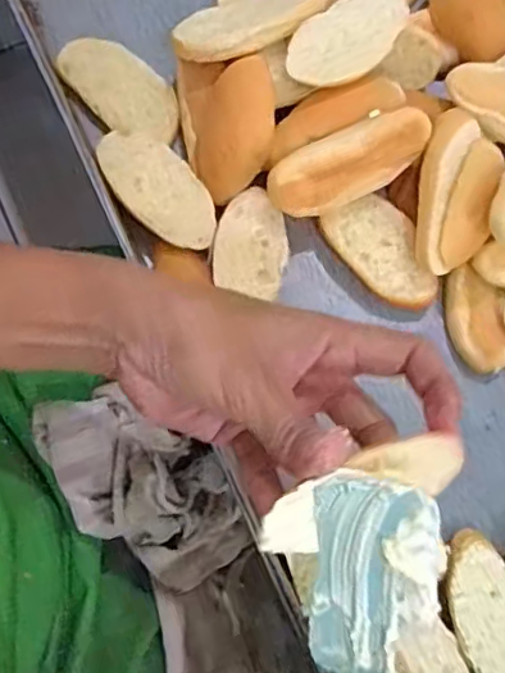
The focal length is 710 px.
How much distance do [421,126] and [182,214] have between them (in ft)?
0.475

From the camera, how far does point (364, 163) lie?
1.327 ft

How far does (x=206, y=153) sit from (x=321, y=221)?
0.079 meters

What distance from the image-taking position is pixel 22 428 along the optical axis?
40.4 centimetres

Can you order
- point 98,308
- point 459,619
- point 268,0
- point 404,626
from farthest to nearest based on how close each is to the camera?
point 268,0, point 459,619, point 98,308, point 404,626

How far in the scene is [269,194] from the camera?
0.412 m

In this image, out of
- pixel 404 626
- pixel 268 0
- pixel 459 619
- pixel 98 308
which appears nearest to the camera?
pixel 404 626

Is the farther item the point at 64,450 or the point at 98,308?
the point at 64,450

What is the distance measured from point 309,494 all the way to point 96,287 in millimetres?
118

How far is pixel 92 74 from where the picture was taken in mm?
446

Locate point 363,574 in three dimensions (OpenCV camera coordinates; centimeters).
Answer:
(3.9, 8.4, 24.7)

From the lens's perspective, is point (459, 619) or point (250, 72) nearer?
point (459, 619)

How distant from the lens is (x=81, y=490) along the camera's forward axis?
1.274 feet

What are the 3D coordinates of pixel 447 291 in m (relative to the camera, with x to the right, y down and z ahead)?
(0.116, -0.027, 0.420)

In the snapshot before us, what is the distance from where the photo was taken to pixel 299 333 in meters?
0.271

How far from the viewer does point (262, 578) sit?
0.430 meters

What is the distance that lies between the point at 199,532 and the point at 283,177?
206mm

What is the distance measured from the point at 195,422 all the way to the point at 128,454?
4.97 inches

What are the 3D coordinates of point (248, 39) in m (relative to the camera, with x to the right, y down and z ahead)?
(-0.002, -0.171, 0.414)

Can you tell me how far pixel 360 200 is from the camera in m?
0.426

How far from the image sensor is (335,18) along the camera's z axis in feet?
1.348

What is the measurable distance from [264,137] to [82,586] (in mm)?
274
